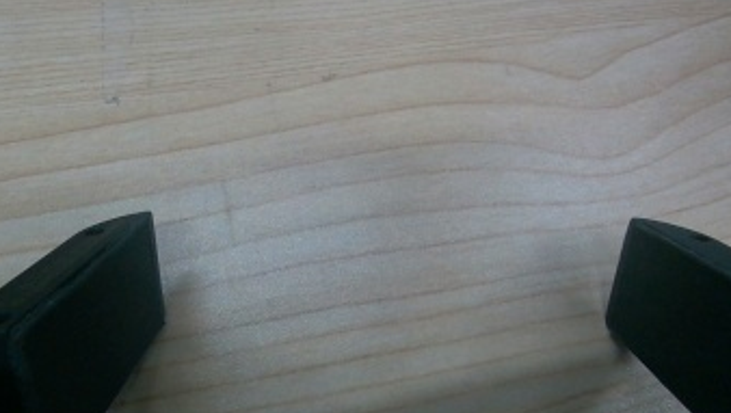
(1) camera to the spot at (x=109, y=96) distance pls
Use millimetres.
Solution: 122 mm
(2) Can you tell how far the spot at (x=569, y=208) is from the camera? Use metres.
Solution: 0.114 m
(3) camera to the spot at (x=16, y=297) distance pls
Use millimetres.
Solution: 58 mm
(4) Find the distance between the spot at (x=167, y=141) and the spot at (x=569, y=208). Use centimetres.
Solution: 10.0 cm
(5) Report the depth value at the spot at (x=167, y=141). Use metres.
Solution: 0.117 m
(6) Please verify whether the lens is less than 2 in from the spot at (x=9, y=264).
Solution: no
